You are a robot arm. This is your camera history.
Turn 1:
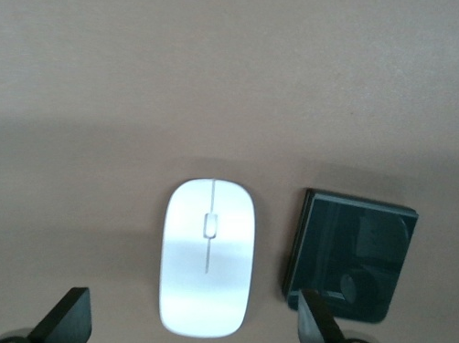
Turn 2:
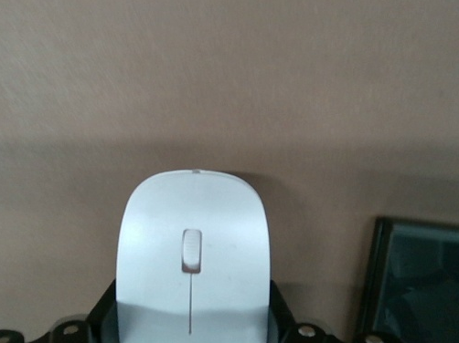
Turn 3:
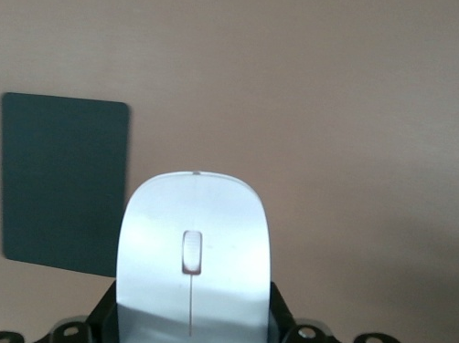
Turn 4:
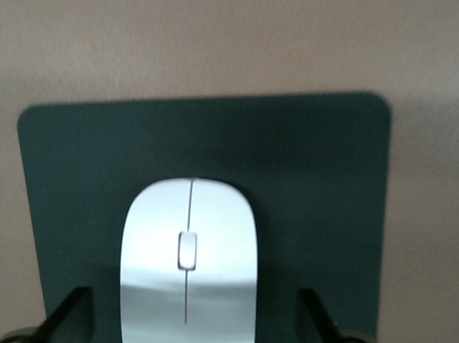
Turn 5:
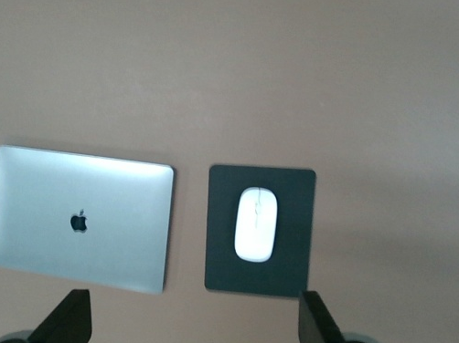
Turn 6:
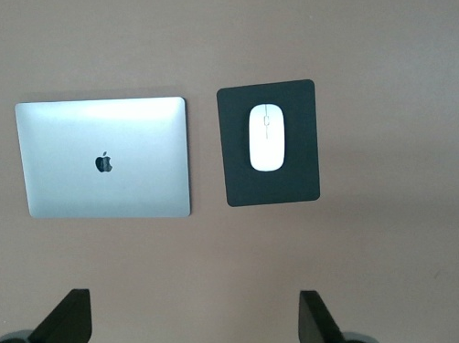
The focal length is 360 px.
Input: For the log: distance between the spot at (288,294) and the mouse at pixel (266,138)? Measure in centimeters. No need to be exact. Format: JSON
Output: {"value_cm": 30}
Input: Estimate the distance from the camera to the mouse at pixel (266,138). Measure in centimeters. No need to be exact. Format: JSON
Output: {"value_cm": 59}
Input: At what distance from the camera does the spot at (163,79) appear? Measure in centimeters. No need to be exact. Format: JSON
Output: {"value_cm": 60}
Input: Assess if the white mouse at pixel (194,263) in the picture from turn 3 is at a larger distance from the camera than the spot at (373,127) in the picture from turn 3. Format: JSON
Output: {"value": false}
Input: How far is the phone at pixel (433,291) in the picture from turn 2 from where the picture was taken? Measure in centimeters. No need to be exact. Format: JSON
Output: {"value_cm": 14}
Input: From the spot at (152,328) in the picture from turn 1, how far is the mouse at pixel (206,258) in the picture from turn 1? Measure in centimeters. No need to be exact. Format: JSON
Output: {"value_cm": 8}
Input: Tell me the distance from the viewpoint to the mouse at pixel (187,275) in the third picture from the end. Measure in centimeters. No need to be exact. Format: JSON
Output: {"value_cm": 14}
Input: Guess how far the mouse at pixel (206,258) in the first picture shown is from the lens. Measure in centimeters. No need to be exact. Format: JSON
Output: {"value_cm": 22}
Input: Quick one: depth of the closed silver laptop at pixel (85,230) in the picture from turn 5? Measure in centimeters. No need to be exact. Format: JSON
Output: {"value_cm": 58}
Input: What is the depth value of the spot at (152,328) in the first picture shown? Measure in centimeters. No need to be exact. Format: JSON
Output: {"value_cm": 25}
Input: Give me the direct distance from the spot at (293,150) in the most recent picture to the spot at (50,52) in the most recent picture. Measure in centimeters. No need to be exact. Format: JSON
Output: {"value_cm": 45}
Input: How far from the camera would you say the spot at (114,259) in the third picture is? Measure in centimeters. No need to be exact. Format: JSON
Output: {"value_cm": 42}
